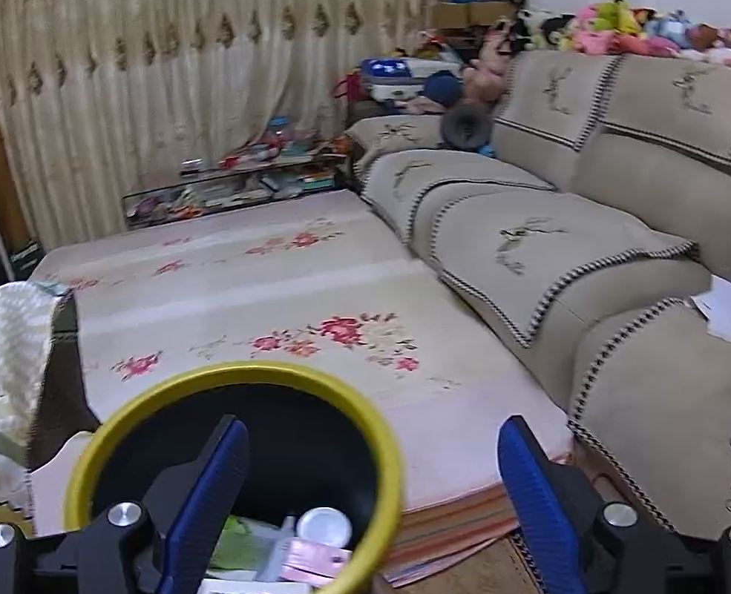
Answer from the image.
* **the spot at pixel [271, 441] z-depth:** 0.37 metres
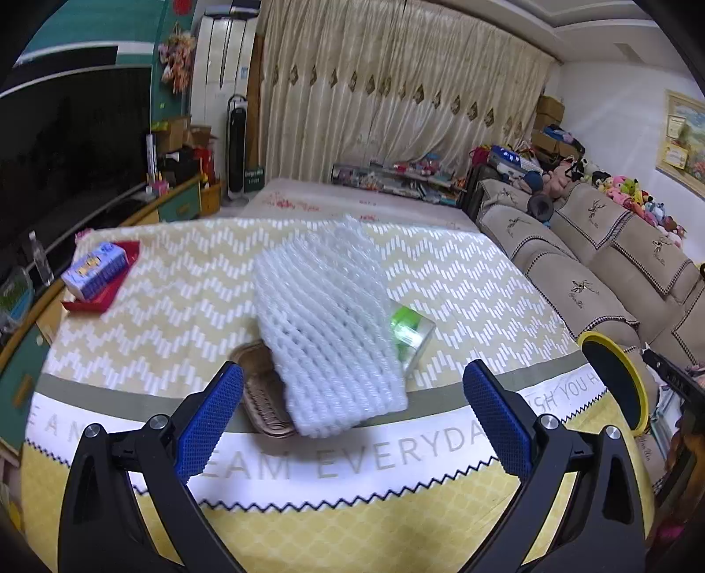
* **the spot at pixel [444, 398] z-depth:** 0.18 metres
